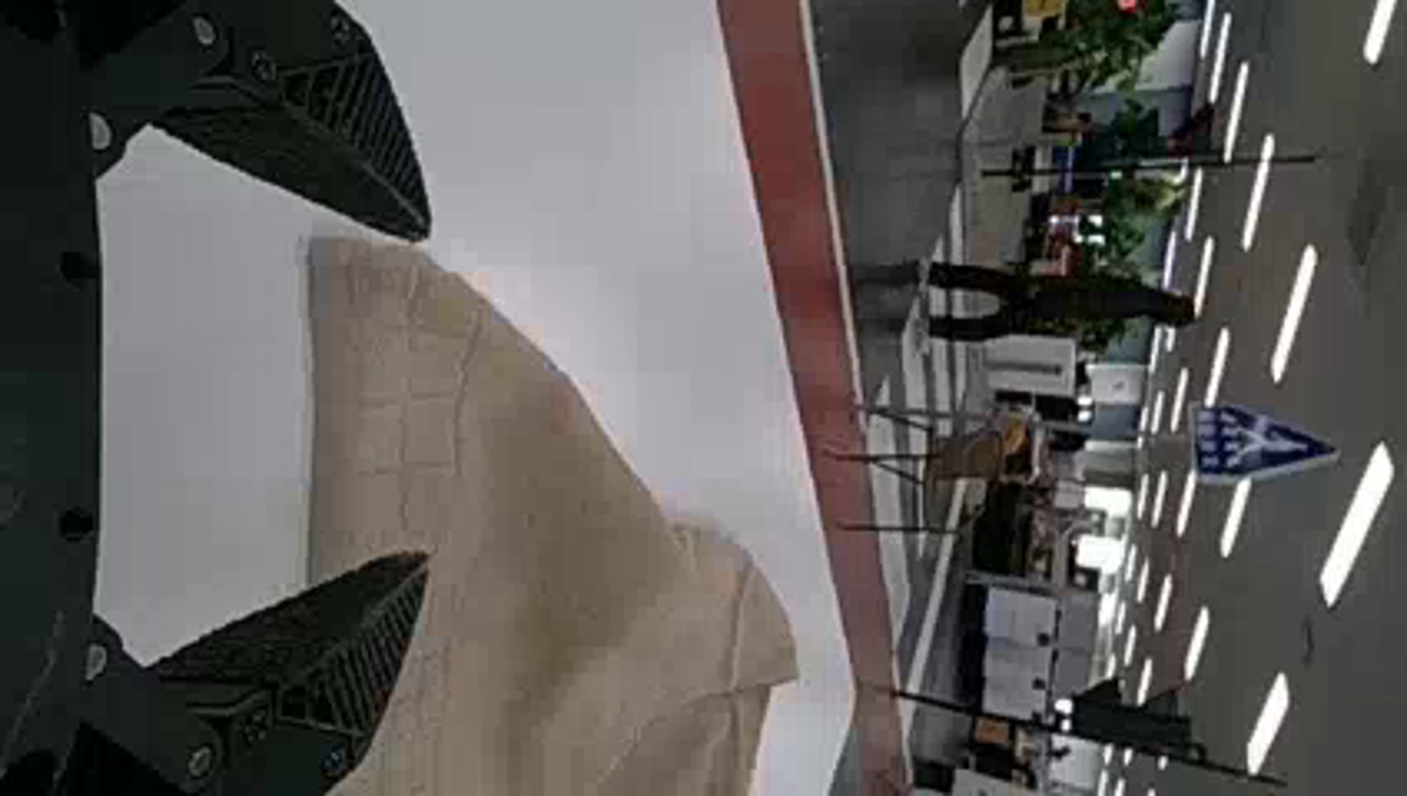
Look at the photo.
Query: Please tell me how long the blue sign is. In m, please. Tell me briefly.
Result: Estimated 0.56 m.
